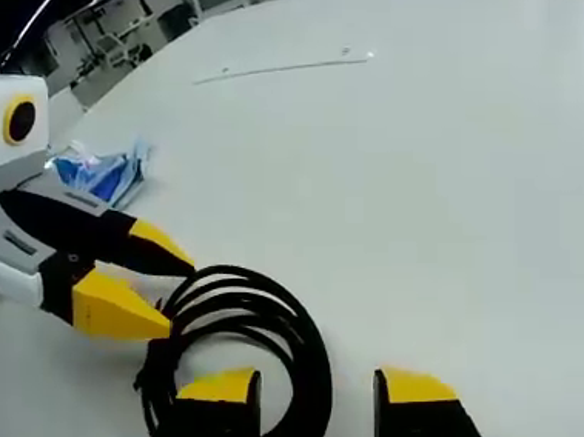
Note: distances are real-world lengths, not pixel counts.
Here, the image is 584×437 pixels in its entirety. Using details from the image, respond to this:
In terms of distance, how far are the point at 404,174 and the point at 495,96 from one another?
137 millimetres

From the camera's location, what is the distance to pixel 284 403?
0.139 meters

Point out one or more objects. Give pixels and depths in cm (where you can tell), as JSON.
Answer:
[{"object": "blue packet", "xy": [100, 173], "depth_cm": 31.9}, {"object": "cable", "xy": [261, 283]}]

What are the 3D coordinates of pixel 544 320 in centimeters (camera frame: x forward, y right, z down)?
(11.8, 12.4, 5.0)

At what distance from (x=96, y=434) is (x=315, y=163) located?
255mm

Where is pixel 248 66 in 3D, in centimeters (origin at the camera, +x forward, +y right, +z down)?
(45.1, -6.7, -22.9)

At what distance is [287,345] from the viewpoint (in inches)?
6.19

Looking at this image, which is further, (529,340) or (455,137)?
(455,137)

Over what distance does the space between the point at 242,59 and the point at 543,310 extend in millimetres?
522

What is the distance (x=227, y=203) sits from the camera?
0.249m

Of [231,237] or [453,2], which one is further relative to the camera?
[453,2]

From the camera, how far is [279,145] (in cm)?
27.9

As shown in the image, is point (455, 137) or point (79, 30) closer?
point (455, 137)

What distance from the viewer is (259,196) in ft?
0.796

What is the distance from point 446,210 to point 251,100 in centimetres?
26.4

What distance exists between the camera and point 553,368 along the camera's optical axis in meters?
0.102

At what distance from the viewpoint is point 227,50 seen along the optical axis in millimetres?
570

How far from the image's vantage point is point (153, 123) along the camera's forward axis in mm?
429
